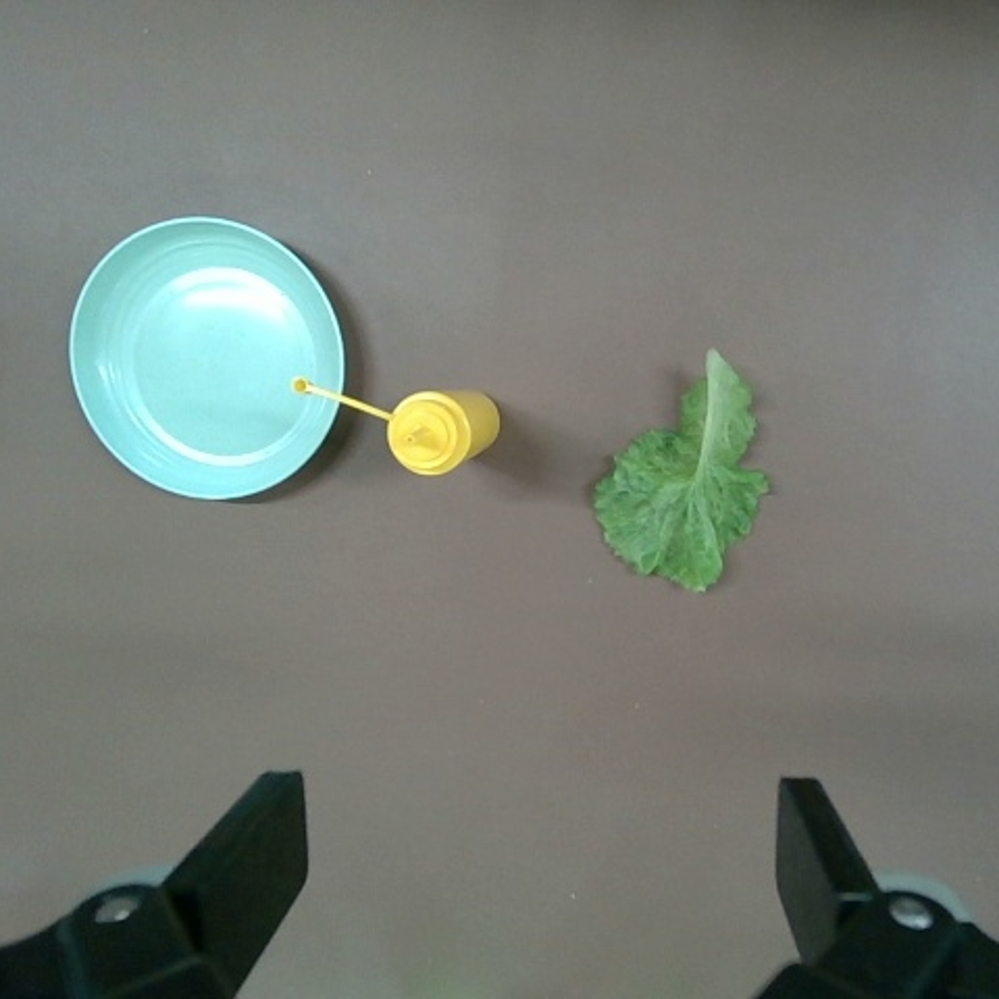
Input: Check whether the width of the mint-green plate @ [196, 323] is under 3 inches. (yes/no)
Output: No
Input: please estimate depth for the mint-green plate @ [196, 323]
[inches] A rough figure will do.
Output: Around 23 inches
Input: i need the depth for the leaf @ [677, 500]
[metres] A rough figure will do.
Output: Around 0.59 metres
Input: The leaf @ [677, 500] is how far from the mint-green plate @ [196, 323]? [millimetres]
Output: Around 375 millimetres
